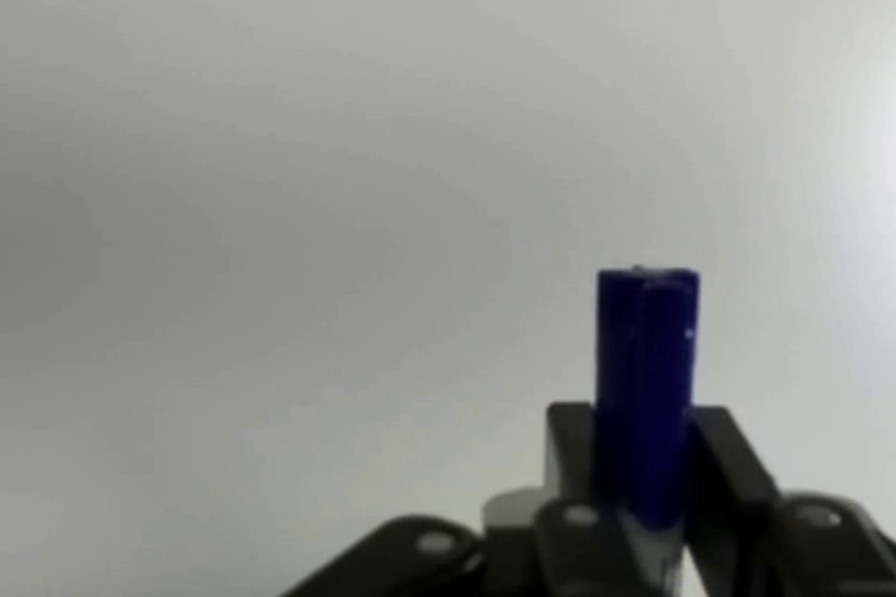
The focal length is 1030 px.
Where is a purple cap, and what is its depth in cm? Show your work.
Pixel: (646, 386)
Opposite edges: (643, 526), (648, 270)
Size in the image = sqrt((648 - 643)^2 + (526 - 270)^2) = 256 px
Physical size: about 3.7 cm
Depth = focal length * physical size / size in the image = 1030 * 3.7 / 256 = 14.9 cm
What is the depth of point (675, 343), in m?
0.147
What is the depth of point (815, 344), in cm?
39.8
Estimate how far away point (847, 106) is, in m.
0.404
